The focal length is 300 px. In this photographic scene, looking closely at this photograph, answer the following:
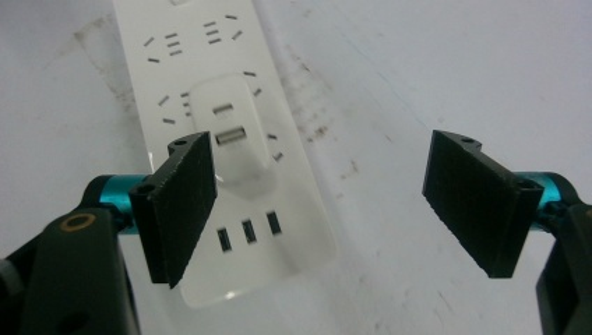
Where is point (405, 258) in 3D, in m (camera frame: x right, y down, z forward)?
(0.068, 0.057, 0.187)

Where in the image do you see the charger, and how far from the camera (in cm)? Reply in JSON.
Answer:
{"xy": [232, 144], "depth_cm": 17.4}

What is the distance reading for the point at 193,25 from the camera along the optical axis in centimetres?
19.2

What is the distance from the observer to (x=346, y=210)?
0.194m

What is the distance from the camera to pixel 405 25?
22.4cm

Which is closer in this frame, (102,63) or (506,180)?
(506,180)

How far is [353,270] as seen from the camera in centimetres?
18.6

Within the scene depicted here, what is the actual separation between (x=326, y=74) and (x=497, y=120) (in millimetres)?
122

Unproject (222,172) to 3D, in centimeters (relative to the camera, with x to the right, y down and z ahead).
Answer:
(-4.1, 0.3, 17.1)

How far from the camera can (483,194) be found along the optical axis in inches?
3.22

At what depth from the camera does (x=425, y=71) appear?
8.47 inches

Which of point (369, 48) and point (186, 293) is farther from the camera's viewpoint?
point (369, 48)

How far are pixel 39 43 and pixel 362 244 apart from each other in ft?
0.893

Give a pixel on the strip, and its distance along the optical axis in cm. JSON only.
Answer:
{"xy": [189, 71], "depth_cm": 18.5}

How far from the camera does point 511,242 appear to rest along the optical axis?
0.076 metres

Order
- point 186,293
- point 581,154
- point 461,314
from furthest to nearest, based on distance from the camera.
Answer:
point 581,154 → point 461,314 → point 186,293

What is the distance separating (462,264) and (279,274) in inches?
4.52

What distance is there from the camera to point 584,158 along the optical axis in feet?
0.656

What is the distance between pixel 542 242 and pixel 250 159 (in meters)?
0.188
